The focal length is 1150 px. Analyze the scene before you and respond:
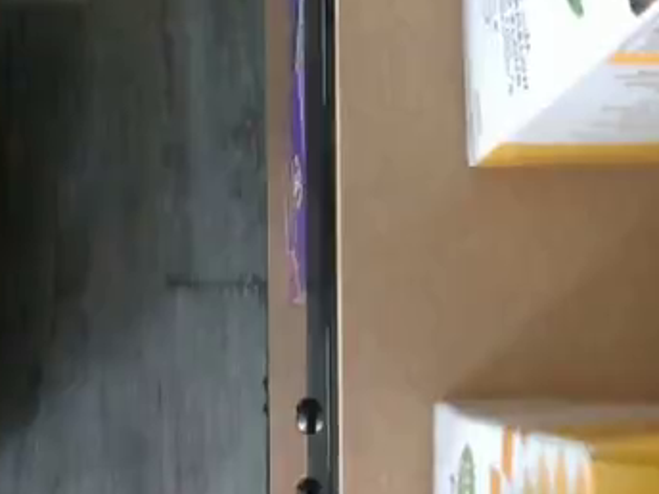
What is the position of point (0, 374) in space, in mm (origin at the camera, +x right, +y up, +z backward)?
(-265, -103, -954)

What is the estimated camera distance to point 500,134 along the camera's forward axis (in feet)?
0.739

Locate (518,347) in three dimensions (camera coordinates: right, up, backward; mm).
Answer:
(42, -22, -253)

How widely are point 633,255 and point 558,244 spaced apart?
17 mm

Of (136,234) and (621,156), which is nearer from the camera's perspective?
(621,156)

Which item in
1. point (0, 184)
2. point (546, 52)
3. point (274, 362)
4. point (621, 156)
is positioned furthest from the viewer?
point (0, 184)

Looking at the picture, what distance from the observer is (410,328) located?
0.252 metres

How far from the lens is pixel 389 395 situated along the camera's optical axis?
0.823ft

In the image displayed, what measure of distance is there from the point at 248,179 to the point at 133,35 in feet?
0.511

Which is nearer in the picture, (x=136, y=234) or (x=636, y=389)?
(x=636, y=389)

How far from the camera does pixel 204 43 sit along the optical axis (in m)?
0.994

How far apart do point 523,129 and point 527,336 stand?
57 mm

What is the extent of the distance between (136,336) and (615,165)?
74.8cm

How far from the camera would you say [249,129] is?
99.0cm

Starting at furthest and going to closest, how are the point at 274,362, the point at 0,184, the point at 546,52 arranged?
the point at 0,184 → the point at 274,362 → the point at 546,52

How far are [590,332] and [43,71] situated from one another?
0.802m

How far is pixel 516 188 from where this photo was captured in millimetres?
256

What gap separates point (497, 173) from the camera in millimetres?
257

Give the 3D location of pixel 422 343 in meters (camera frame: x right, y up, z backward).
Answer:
(0.020, -0.021, -0.252)

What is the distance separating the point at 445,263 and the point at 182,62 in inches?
30.27

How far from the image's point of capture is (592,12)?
160 millimetres

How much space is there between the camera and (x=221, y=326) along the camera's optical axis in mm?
971

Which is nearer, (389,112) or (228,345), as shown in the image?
(389,112)
